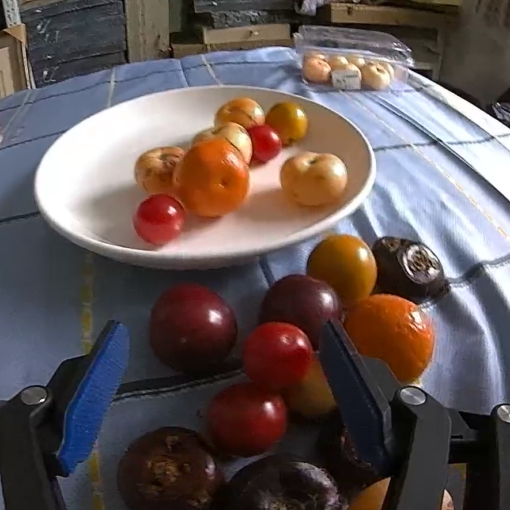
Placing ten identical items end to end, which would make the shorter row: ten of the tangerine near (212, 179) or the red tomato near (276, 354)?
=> the red tomato
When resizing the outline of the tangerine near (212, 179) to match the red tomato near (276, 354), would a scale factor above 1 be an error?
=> yes
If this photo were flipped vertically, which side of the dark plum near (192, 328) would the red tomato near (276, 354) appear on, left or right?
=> right
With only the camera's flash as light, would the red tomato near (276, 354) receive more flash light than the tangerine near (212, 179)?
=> yes
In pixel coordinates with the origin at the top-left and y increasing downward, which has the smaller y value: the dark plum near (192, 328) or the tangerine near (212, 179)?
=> the tangerine
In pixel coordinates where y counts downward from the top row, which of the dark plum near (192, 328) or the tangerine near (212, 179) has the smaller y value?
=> the tangerine
